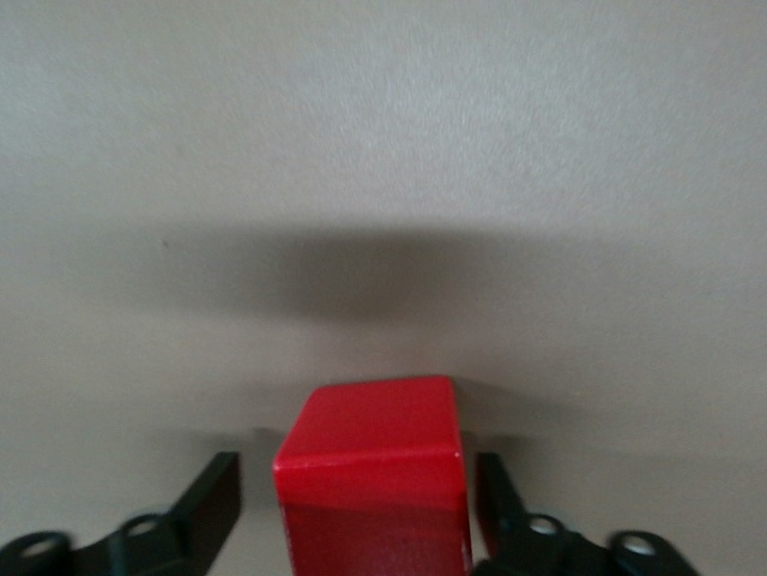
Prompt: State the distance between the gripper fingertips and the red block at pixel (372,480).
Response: approximately 50 mm

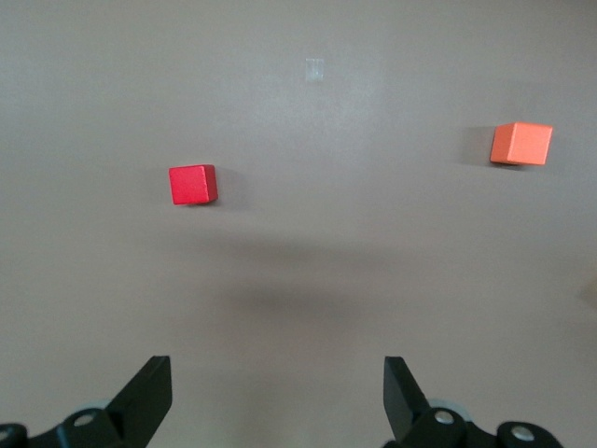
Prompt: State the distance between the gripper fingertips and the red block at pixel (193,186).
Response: approximately 360 mm

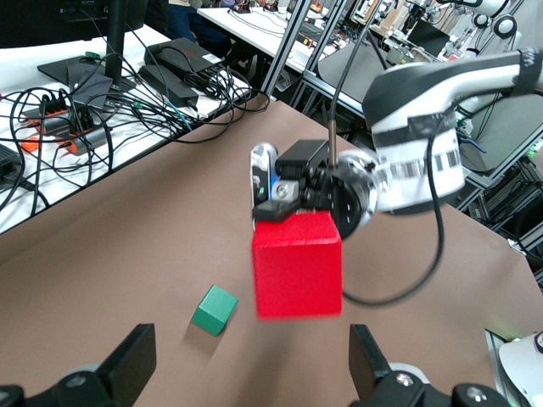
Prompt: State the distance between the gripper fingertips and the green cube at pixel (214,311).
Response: approximately 377 mm

